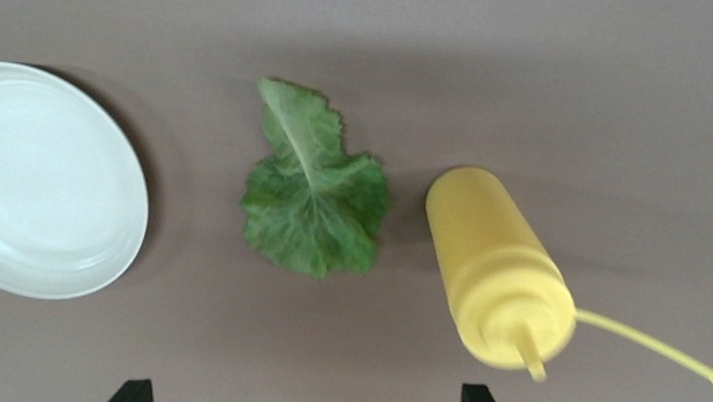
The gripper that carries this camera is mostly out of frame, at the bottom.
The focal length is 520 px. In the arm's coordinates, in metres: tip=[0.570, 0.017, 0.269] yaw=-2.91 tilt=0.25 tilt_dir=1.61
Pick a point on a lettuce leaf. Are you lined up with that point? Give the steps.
Lettuce leaf: pixel (313, 184)
Going straight down, the gripper lands at: (345, 167)
Offset right in the image ≈ -0.026 m
Offset up in the image ≈ -0.013 m
Image right, in the arm's axes = (cos(yaw), sin(yaw)) = (cos(-2.91), sin(-2.91)) = (-0.973, -0.230)
Image up, in the arm's axes = (-sin(yaw), cos(yaw)) = (0.230, -0.973)
Move = offset right × image right + offset up × image up = -0.026 × (-0.973, -0.230) + (-0.013) × (0.230, -0.973) = (0.022, 0.019) m
New position = tip + move = (0.570, 0.017) + (0.022, 0.019) = (0.592, 0.036) m
Distance to move = √(0.022² + 0.019²) = 0.029 m
Lined up (within 0.02 m)? 0.029 ≥ 0.02, so no
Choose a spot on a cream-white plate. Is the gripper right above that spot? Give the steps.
Cream-white plate: pixel (22, 178)
Going straight down, the gripper lands at: (345, 167)
Offset right in the image ≈ -0.269 m
Offset up in the image ≈ -0.016 m
Image right, in the arm's axes = (cos(yaw), sin(yaw)) = (cos(-2.91), sin(-2.91)) = (-0.973, -0.230)
Image up, in the arm's axes = (-sin(yaw), cos(yaw)) = (0.230, -0.973)
Move = offset right × image right + offset up × image up = -0.269 × (-0.973, -0.230) + (-0.016) × (0.230, -0.973) = (0.258, 0.077) m
New position = tip + move = (0.570, 0.017) + (0.258, 0.077) = (0.828, 0.094) m
Distance to move = √(0.258² + 0.077²) = 0.269 m
Lined up (within 0.02 m)? 0.269 ≥ 0.02, so no
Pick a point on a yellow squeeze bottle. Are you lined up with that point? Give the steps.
Yellow squeeze bottle: pixel (499, 265)
Going straight down, the gripper lands at: (345, 167)
Offset right in the image ≈ 0.086 m
Offset up in the image ≈ -0.012 m
Image right, in the arm's axes = (cos(yaw), sin(yaw)) = (cos(-2.91), sin(-2.91)) = (-0.973, -0.230)
Image up, in the arm's axes = (-sin(yaw), cos(yaw)) = (0.230, -0.973)
Move = offset right × image right + offset up × image up = 0.086 × (-0.973, -0.230) + (-0.012) × (0.230, -0.973) = (-0.086, -0.008) m
New position = tip + move = (0.570, 0.017) + (-0.086, -0.008) = (0.484, 0.009) m
Distance to move = √((-0.086)² + (-0.008)²) = 0.086 m
Lined up (within 0.02 m)? 0.086 ≥ 0.02, so no
